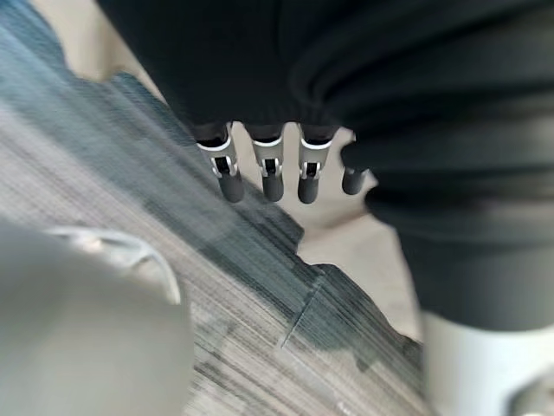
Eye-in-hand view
> Guess how far the spot at pixel (200, 255) is from the lens. A rough figure will do.
about 54 centimetres
> Guess how far the spot at pixel (391, 375) is from the lens. A rough figure will do.
about 70 centimetres
> Guess how far the spot at pixel (441, 340) is from the lens. A rough figure will do.
about 8 centimetres
> Guess how far the spot at pixel (494, 356) is from the lens. A rough figure will do.
about 7 centimetres
> Guess how far the spot at pixel (366, 106) is from the lens. A rough figure will do.
about 6 centimetres
> Guess how far the spot at pixel (208, 286) is from the lens. A rough figure will do.
about 53 centimetres
